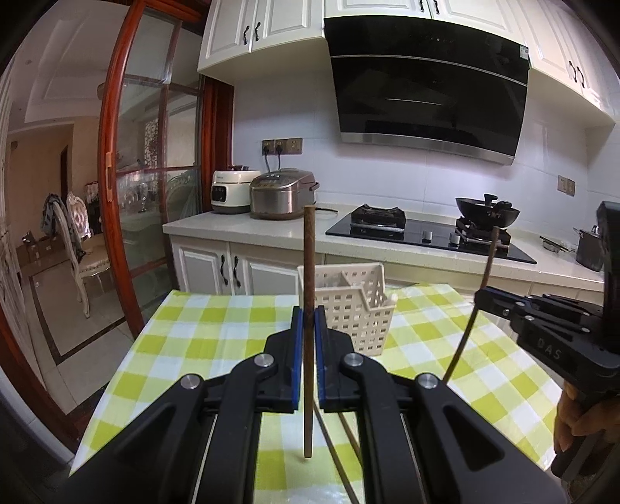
- Compute the depth of the point at column 265, row 191 in camera coordinates.
[a] 18 in [b] 9 in [c] 38 in
- c
- What's the camera's distance to the point at column 343, row 416?
[a] 18 in [b] 30 in [c] 11 in [d] 6 in
- c
- Who is nearer to the camera, the point at column 215, row 373 or the point at column 290, row 281?
[a] the point at column 290, row 281 [b] the point at column 215, row 373
- b
- Of the point at column 290, row 311 and the point at column 284, row 400, which is a longer way from the camera?
[a] the point at column 290, row 311 [b] the point at column 284, row 400
- a
- What distance separates the point at column 149, row 225 from the camera?
[a] 9 in [b] 41 in [c] 19 in [d] 90 in
- b
